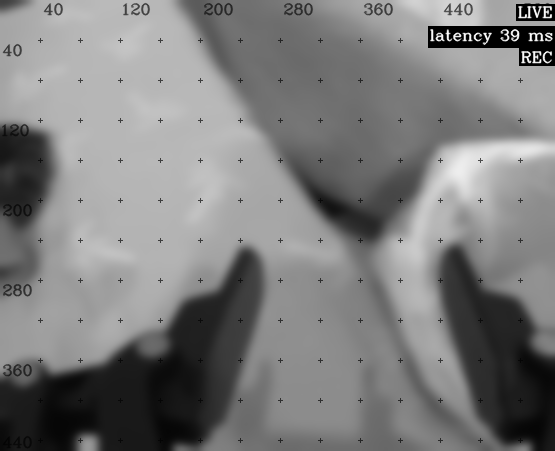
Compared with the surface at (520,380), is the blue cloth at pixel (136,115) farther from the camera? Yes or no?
Yes
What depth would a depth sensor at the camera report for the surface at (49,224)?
Approximately 27.9 centimeters
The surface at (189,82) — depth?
Approximately 35.5 centimeters
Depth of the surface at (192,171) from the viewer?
Approximately 31.2 centimeters
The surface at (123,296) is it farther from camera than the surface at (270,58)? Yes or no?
No
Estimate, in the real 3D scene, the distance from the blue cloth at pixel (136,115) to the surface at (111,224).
Approximately 9.5 centimeters
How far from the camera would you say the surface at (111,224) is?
Approximately 28.4 centimeters
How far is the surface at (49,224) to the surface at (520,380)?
Approximately 28.6 centimeters
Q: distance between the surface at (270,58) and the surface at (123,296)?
Approximately 31.3 centimeters
